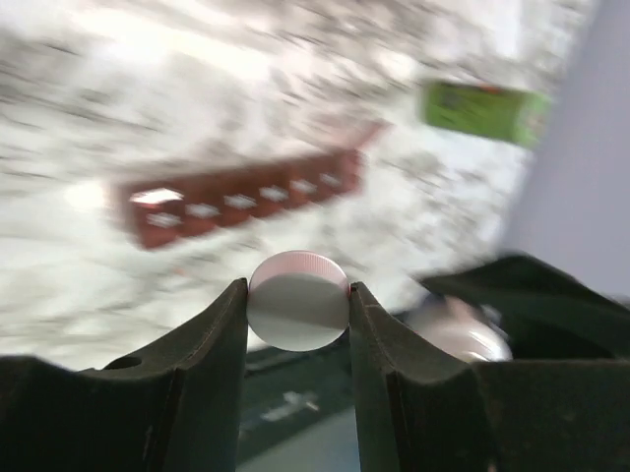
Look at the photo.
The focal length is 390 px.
(1) Next: depth of the spot at pixel (401, 65) minus depth of the spot at pixel (233, 256).
Solution: 4.8 centimeters.
(2) Is the camera closer to the spot at pixel (433, 197) than to the spot at pixel (485, 108)?
Solution: Nope.
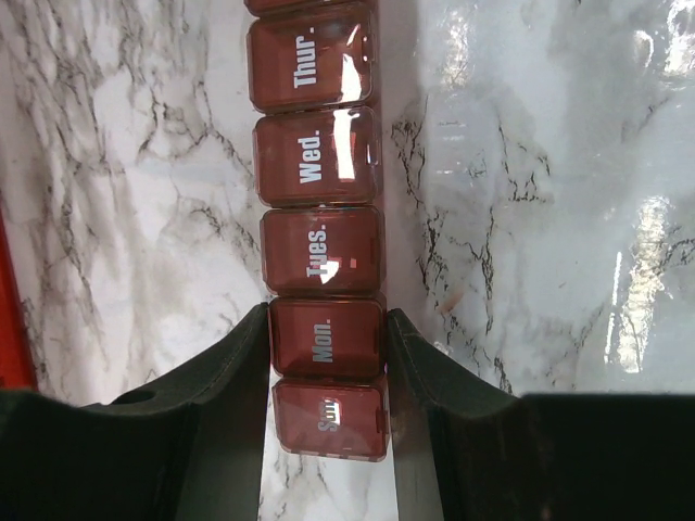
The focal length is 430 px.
(3) Next: depth of the spot at pixel (311, 313) minus depth of the spot at pixel (214, 503).
Solution: 5.4 centimeters.
(4) Is the camera closer to the spot at pixel (291, 237) than to the spot at pixel (474, 269)?
Solution: Yep.
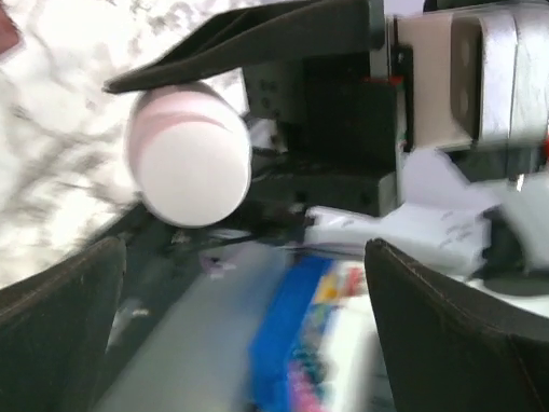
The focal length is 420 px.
(5) Is the camera closer to the spot at pixel (4, 257) than to the spot at pixel (146, 22)?
Solution: Yep.
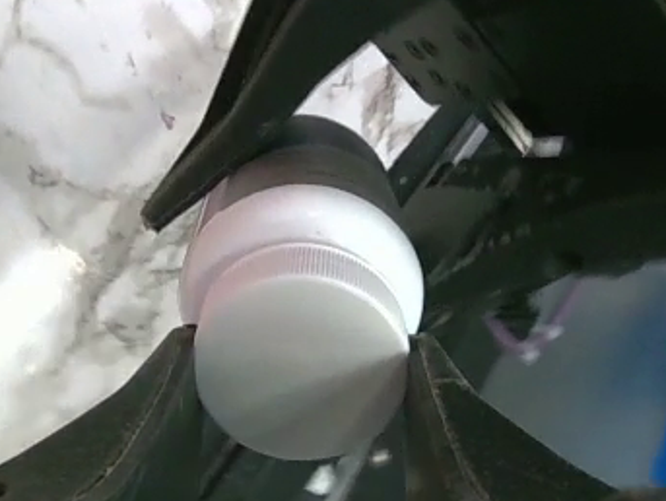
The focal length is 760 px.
(6) Is the camera closer to the spot at pixel (476, 175) than to the spot at pixel (39, 472)?
Solution: Nope.
